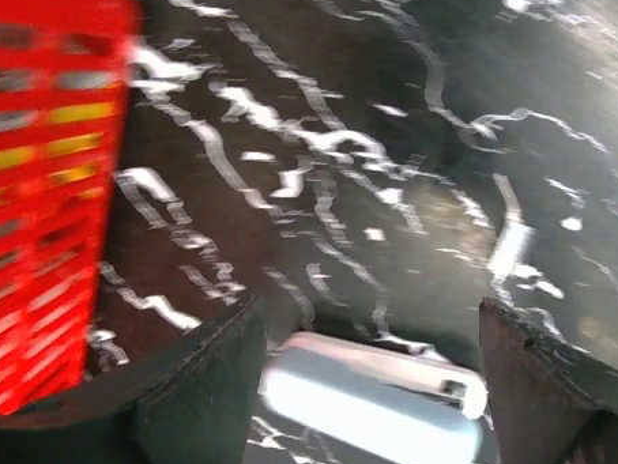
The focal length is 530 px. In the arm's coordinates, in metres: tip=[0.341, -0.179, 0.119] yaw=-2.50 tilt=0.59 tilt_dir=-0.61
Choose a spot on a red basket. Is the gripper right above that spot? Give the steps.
Red basket: at (36, 33)
Spot straight below the gripper: (420, 209)
Error right in the image ≈ -0.126 m
Error up in the image ≈ 0.073 m
Image right, in the arm's axes = (cos(yaw), sin(yaw)) = (cos(-2.50), sin(-2.50)) = (-0.801, -0.598)
Image up, in the arm's axes = (-sin(yaw), cos(yaw)) = (0.598, -0.801)
Move = error right × image right + error up × image up = -0.126 × (-0.801, -0.598) + 0.073 × (0.598, -0.801) = (0.145, 0.017) m
New position = tip + move = (0.341, -0.179) + (0.145, 0.017) = (0.486, -0.162) m
Length of the move = √(0.145² + 0.017²) = 0.146 m
Lined up (within 0.02 m)? 0.146 ≥ 0.02, so no
